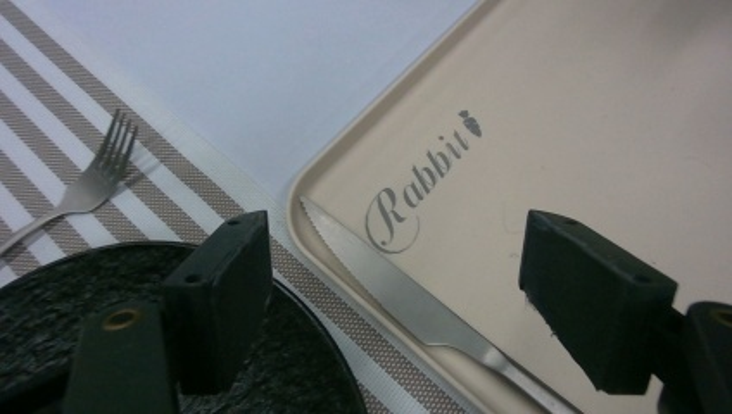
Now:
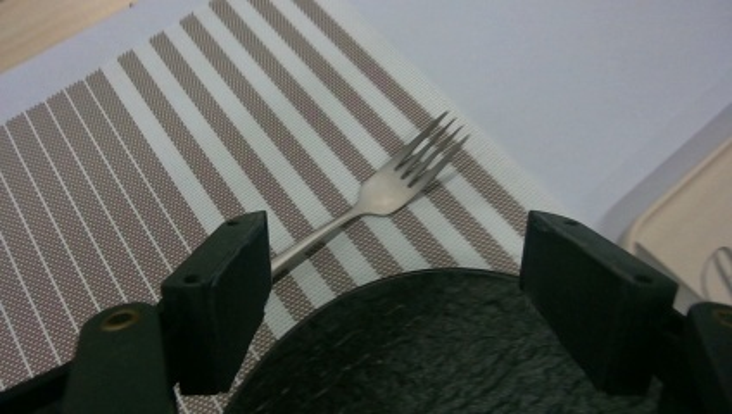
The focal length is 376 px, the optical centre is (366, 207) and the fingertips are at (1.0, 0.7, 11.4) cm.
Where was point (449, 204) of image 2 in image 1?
[150, 192]
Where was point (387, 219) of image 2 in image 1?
[90, 215]
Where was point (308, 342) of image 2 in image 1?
out of view
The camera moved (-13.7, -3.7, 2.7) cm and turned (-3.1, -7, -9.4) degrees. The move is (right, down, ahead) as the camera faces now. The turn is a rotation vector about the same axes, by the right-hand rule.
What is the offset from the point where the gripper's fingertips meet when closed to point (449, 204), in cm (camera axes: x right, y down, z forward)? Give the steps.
Match in image 1: (150, 192)
Lens distortion: small
Corrected for the turn = (150, 192) rotated by (3.1, 7, 9.4) degrees = (213, 143)
Parallax in x = 213 - 449 = -236 px
Pixels from centre = 213 - 366 = -153 px
Depth = (focal length * move right - pixels from centre * move ahead) / parallax = (376 * (-13.7) - (-153) * 2.7) / (-236) = (-5151.2 - (-413.1)) / (-236) = -4738.1 / (-236) = 20.1 cm
Right of the camera = (x - centre x) * depth / focal length = (449 - 366) * 20.1 / 376 = 4.4 cm
Down from the camera = (y - centre y) * depth / focal length = (204 - 207) * 20.1 / 376 = -0.2 cm
From the fingertips = (right, down, depth) - fingertips = (4.4, -0.2, 20.1) - (1.0, 0.7, 11.4) = (3.4, -0.9, 8.7) cm
Between the fingers? no
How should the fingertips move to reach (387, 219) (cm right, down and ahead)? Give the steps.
Match in image 1: (90, 215)
Lens distortion: small
Corrected for the turn = (90, 215) rotated by (3.1, 7, 9.4) degrees = (158, 157)
Parallax in x = 158 - 387 = -229 px
Pixels from centre = 158 - 366 = -208 px
Depth = (focal length * move right - pixels from centre * move ahead) / parallax = (376 * (-13.7) - (-208) * 2.7) / (-229) = (-5151.2 - (-561.6)) / (-229) = -4589.6 / (-229) = 20.0 cm
Right of the camera = (x - centre x) * depth / focal length = (387 - 366) * 20.0 / 376 = 1.1 cm
Down from the camera = (y - centre y) * depth / focal length = (219 - 207) * 20.0 / 376 = 0.6 cm
From the fingertips = (right, down, depth) - fingertips = (1.1, 0.6, 20.0) - (1.0, 0.7, 11.4) = (0.1, -0.1, 8.6) cm
Between the fingers? no
